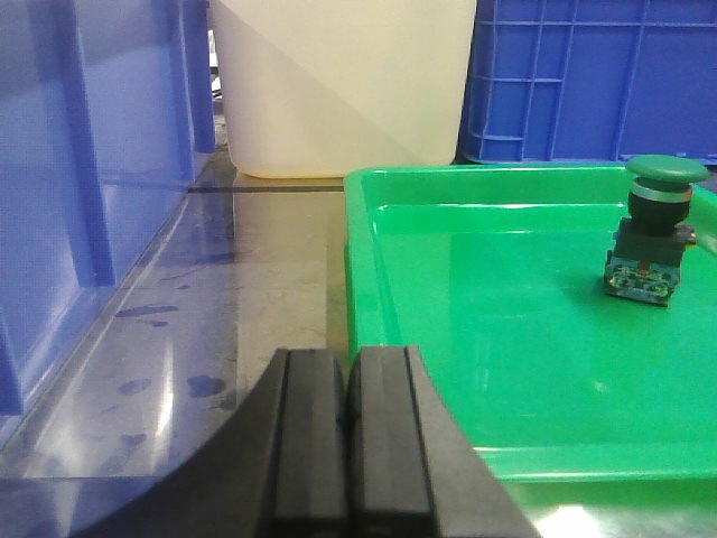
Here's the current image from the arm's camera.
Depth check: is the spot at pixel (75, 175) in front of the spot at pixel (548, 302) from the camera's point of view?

yes

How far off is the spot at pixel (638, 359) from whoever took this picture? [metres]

0.26 m

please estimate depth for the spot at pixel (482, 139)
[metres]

0.53 m

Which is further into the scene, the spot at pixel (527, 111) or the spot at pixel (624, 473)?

the spot at pixel (527, 111)

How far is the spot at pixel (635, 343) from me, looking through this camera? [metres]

0.27 m

